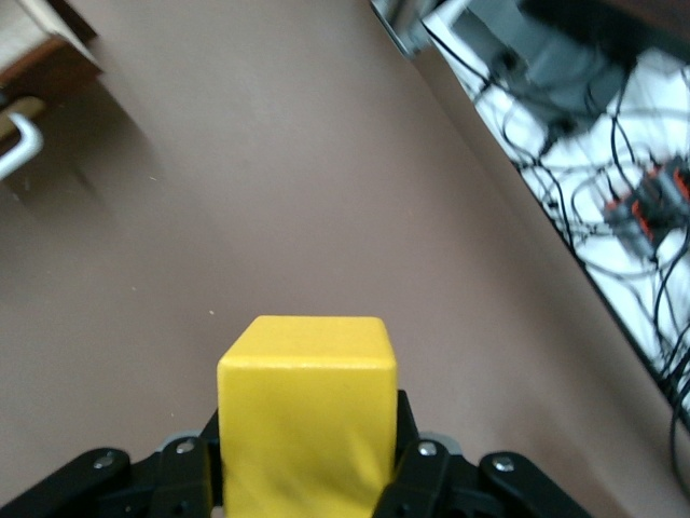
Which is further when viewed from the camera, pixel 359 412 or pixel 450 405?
pixel 450 405

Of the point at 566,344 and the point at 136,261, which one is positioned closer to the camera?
the point at 136,261

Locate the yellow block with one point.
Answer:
(304, 414)

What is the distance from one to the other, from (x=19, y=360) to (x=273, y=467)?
2.024 ft

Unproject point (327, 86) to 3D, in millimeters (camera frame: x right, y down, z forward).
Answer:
(-29, -249, 596)

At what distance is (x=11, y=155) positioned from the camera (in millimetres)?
442

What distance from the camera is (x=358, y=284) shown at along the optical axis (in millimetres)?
604

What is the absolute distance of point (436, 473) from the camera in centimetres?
10.5

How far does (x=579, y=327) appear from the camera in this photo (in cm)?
63.1

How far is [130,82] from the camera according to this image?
0.566 meters

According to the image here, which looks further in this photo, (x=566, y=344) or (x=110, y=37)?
(x=566, y=344)

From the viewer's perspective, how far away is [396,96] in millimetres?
606

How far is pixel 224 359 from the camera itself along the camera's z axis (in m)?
0.116

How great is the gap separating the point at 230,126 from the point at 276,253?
189mm

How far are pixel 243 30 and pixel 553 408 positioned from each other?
2.340 ft

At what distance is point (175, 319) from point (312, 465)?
1.696 ft

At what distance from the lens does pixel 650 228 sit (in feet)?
2.008

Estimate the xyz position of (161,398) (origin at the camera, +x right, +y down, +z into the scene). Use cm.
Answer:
(-26.1, 19.3, 58.1)
